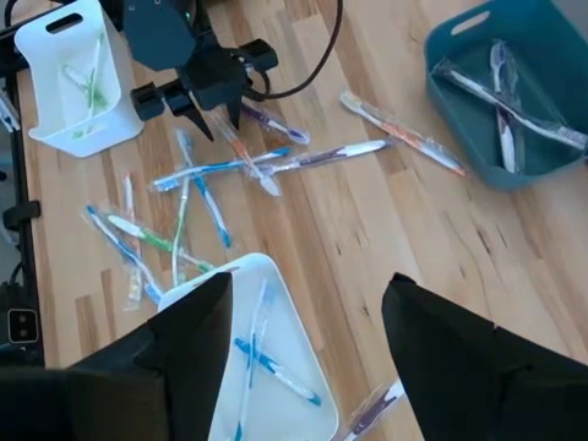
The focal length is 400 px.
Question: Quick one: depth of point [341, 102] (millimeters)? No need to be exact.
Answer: 539

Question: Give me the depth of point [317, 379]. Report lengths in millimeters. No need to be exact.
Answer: 453

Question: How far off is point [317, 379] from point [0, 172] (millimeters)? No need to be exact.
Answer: 1634

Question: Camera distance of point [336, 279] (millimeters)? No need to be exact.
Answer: 481

